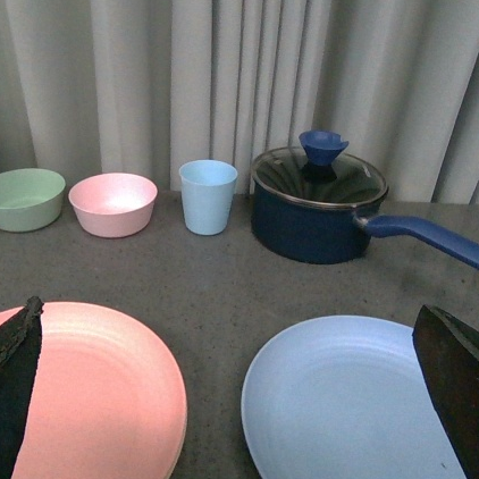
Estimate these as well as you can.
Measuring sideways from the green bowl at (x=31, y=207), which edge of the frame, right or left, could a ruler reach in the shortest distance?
left
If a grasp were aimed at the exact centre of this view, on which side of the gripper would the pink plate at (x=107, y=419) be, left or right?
left
